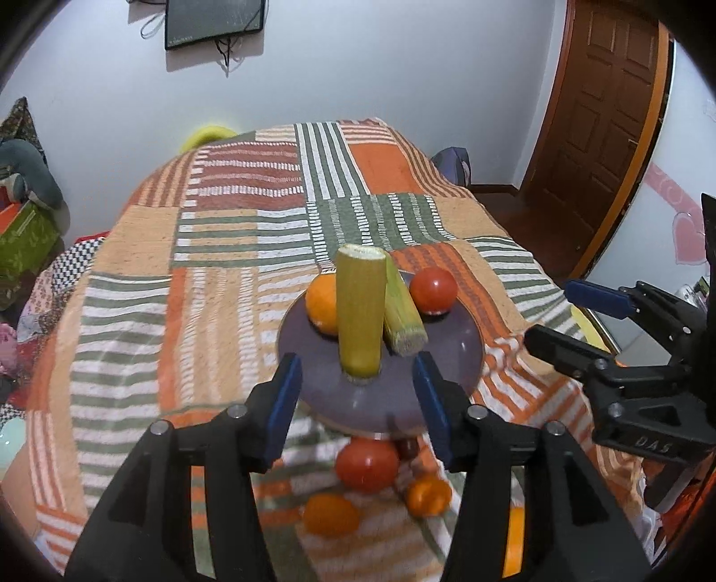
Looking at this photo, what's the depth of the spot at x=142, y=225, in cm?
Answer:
29.4
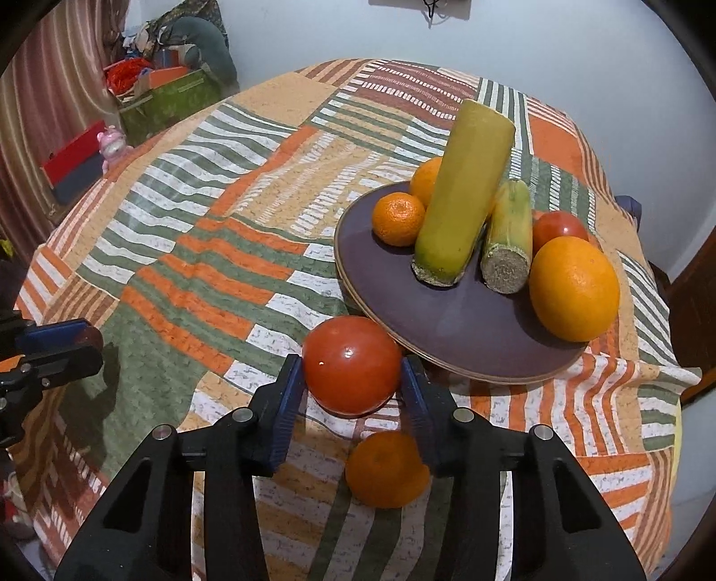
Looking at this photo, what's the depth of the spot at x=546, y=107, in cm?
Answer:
37.5
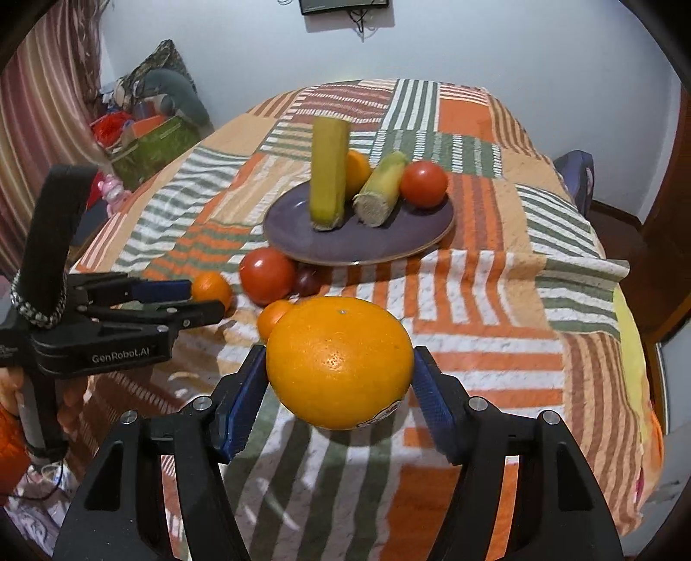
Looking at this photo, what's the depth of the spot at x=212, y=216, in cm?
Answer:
31.6
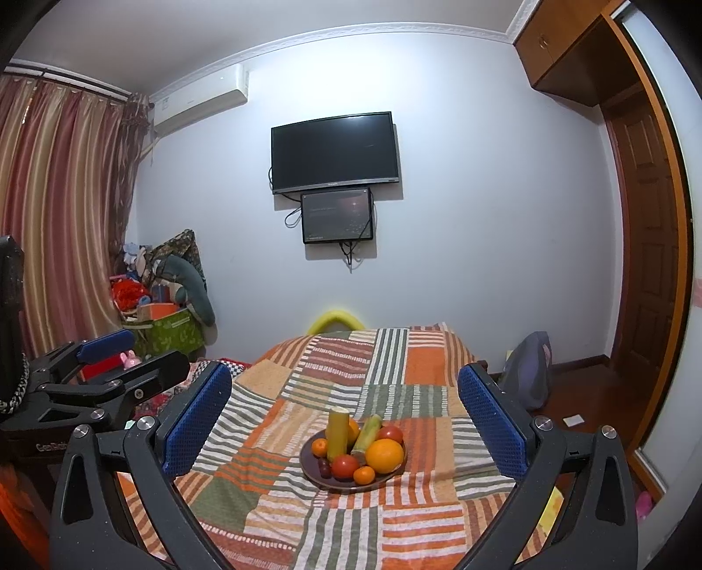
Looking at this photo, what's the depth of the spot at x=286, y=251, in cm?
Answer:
159.7
